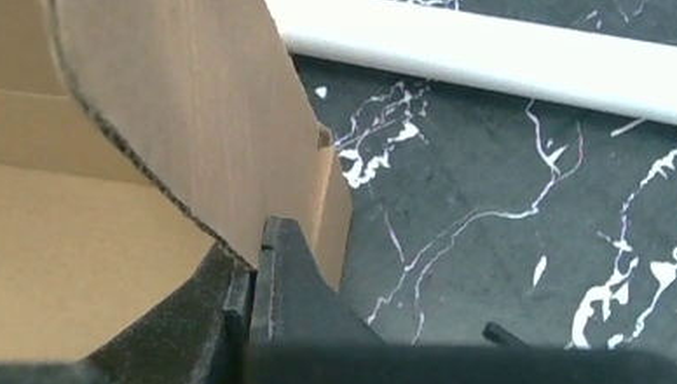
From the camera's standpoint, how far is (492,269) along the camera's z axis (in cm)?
26.1

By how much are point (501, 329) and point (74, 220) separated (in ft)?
0.501

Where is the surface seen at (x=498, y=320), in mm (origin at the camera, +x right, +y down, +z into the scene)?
(52, 42, 256)

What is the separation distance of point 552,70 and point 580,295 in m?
0.075

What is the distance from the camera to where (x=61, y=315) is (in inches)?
10.20

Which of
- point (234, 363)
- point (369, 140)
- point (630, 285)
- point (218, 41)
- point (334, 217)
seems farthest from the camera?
point (369, 140)

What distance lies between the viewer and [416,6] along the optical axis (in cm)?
27.0

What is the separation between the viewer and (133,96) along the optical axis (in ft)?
0.273

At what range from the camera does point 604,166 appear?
0.269 metres

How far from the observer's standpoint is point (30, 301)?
10.30 inches

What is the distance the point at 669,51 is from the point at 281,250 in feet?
0.609

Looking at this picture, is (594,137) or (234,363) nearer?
(234,363)

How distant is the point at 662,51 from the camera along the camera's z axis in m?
0.252

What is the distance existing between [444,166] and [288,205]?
0.120 m

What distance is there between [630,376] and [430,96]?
10.04 inches

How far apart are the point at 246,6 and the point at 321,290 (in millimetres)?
57

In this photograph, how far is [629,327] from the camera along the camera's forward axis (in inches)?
9.86

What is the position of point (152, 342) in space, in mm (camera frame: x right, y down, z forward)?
(-21, 17, 85)

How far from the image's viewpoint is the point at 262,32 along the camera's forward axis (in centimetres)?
14.5

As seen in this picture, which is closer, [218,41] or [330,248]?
[218,41]

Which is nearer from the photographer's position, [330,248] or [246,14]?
[246,14]

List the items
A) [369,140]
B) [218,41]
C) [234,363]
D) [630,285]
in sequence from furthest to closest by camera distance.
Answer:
1. [369,140]
2. [630,285]
3. [218,41]
4. [234,363]

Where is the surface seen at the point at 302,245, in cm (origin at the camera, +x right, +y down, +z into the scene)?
(-0.6, 0.9, 12.5)
